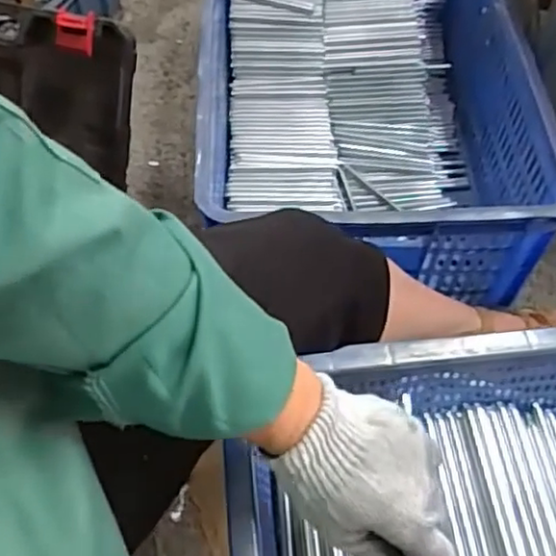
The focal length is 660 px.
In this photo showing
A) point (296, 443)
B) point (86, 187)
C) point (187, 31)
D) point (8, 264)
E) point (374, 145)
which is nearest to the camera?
point (8, 264)

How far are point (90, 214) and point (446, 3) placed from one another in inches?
39.35

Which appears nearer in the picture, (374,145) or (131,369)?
(131,369)

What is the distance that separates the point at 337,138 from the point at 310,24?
18.9cm

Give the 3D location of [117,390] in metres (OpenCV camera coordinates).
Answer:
(-0.079, 0.055, 0.327)

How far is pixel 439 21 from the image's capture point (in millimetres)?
1120

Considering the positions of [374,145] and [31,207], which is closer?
[31,207]

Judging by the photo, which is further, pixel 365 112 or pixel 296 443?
pixel 365 112

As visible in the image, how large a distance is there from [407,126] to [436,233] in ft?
1.17

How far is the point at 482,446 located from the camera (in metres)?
0.52

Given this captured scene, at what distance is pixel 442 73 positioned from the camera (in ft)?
3.65

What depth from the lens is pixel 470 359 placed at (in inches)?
18.87

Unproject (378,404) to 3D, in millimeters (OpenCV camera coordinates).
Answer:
(62, 78, 413)

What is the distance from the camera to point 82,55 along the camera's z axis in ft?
2.61

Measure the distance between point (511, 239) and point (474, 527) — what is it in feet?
1.15

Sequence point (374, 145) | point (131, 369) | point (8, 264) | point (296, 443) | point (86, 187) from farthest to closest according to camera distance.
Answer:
1. point (374, 145)
2. point (296, 443)
3. point (131, 369)
4. point (86, 187)
5. point (8, 264)

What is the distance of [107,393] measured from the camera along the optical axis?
33.2 centimetres

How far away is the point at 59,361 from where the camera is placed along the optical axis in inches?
12.76

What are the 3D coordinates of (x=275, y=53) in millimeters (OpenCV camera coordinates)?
(-4, -353, 1010)

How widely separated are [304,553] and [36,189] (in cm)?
32.5

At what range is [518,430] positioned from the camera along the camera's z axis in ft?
1.73

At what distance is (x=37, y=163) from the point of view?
0.869 ft

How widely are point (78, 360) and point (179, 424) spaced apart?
0.06 m
